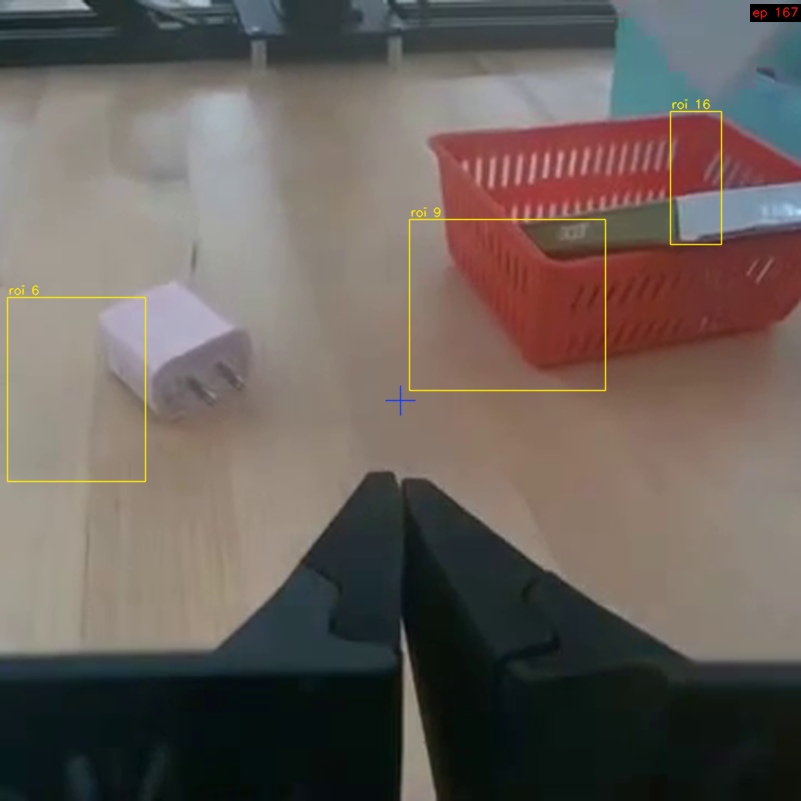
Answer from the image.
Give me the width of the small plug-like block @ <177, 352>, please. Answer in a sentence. In reality, the small plug-like block @ <177, 352> is 4.8 centimetres wide.
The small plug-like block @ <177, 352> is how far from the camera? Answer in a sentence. The small plug-like block @ <177, 352> lies at roughly 24.6 centimetres from the camera.
